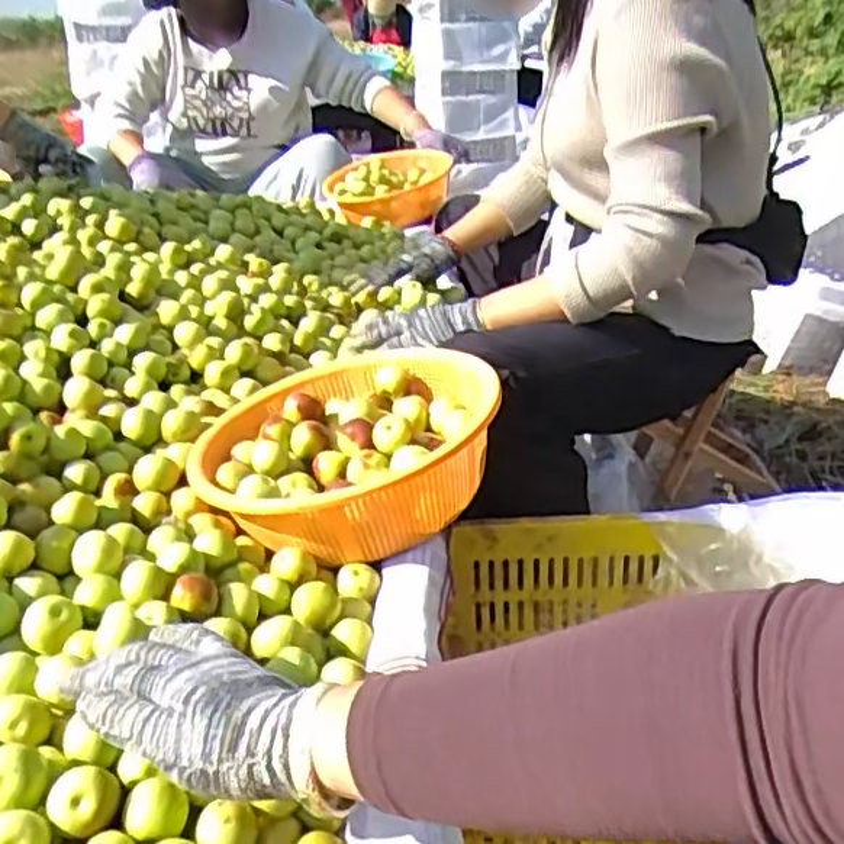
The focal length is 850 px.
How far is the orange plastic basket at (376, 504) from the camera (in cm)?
75.7
